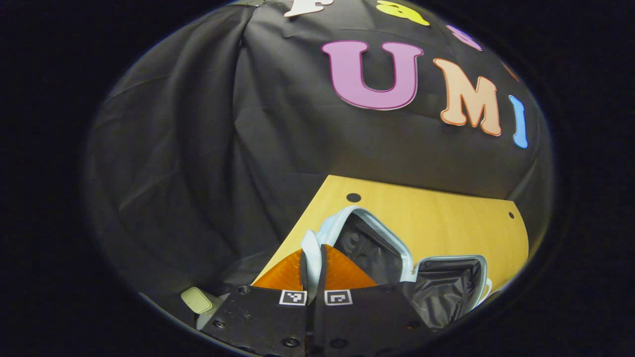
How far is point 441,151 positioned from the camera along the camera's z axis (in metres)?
0.45

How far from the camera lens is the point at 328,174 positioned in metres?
0.71

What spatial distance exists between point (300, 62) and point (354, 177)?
0.59 meters

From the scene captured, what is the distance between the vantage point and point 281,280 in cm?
8.0

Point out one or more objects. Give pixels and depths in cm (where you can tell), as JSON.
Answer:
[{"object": "wooden desk", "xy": [447, 218], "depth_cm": 41.3}, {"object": "suitcase", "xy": [392, 247]}]

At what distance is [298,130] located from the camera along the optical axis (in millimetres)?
617

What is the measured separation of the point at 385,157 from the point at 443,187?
31.3 centimetres

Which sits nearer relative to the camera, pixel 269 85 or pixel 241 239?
pixel 269 85

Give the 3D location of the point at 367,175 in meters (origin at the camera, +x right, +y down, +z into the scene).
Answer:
(0.214, -0.028, 0.640)

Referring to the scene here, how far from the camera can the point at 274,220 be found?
0.91m

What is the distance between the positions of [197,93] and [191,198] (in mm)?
491

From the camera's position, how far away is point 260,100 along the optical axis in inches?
22.11

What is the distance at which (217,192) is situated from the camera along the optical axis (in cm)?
61.9

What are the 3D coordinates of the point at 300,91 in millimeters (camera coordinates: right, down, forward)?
(-60, -380, 508)

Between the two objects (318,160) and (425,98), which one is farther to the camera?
(318,160)

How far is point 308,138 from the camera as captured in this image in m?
0.63

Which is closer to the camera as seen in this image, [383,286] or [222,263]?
[383,286]

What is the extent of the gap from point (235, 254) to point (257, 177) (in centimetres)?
54.3
